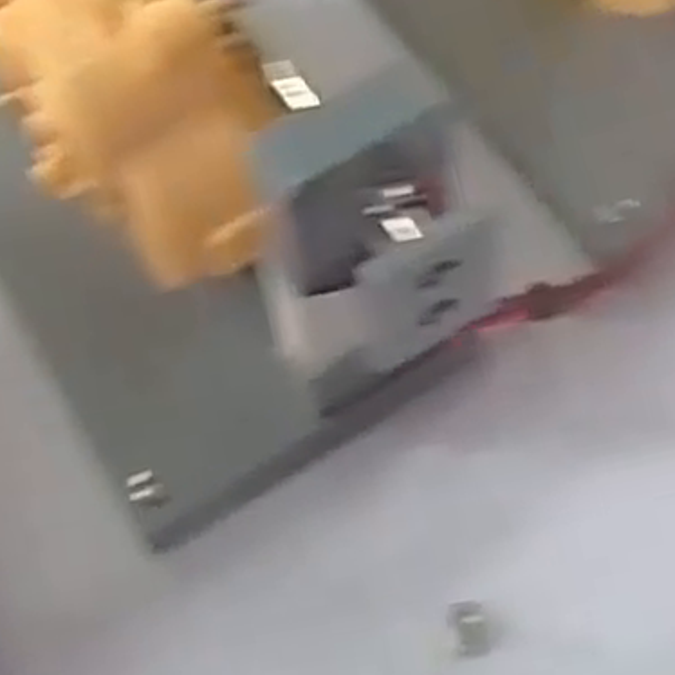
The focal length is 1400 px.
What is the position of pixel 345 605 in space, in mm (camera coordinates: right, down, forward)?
(1, 44, 237)

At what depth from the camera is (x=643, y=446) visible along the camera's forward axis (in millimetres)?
248

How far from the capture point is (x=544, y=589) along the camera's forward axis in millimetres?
236

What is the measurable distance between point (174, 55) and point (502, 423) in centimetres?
9.4

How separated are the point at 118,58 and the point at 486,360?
95 millimetres

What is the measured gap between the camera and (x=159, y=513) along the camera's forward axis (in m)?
0.24

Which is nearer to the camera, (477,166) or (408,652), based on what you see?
(408,652)

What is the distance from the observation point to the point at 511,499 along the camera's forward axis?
242mm

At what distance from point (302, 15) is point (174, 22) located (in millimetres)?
103

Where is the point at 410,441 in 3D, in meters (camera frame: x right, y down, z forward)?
(0.013, 0.018, 0.247)

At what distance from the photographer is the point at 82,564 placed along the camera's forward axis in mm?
243

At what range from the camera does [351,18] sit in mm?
293

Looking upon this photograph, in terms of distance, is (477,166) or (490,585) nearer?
(490,585)

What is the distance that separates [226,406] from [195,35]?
6.8 centimetres

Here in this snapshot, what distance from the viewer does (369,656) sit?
0.23m

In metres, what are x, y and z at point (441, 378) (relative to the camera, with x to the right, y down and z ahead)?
(0.019, 0.007, 0.253)

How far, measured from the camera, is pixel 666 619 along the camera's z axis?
0.769 ft

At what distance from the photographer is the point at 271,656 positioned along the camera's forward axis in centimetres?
23.5

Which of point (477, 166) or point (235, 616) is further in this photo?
point (477, 166)

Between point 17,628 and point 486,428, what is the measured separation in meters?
0.09

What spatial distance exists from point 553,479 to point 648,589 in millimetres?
23
